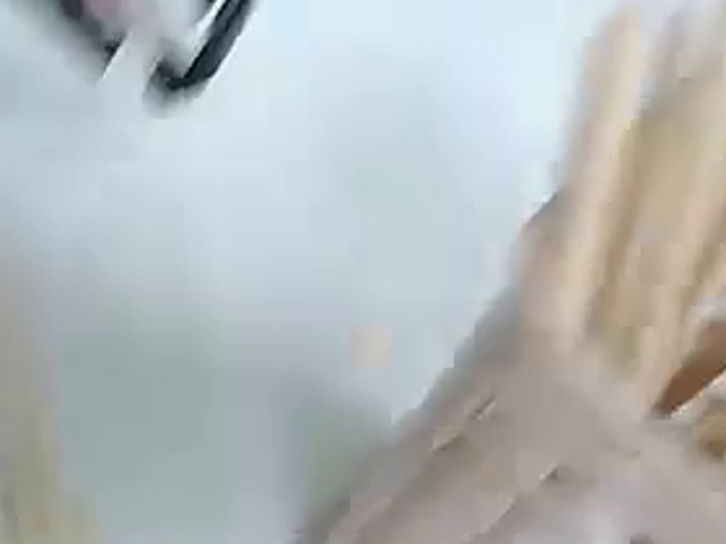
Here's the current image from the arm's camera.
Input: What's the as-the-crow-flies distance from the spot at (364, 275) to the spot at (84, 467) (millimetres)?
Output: I get 126 millimetres.
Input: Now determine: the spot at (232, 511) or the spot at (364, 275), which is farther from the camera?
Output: The spot at (364, 275) is the farther one.
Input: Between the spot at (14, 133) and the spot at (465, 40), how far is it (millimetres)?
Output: 198 millimetres or so.
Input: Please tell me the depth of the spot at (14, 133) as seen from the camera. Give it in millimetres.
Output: The camera is 415 millimetres from the spot at (14, 133).
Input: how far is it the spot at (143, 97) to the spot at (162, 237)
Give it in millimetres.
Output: Roughly 62 millimetres.
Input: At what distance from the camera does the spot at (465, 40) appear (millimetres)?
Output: About 515 millimetres.
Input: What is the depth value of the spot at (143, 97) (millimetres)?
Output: About 441 millimetres.
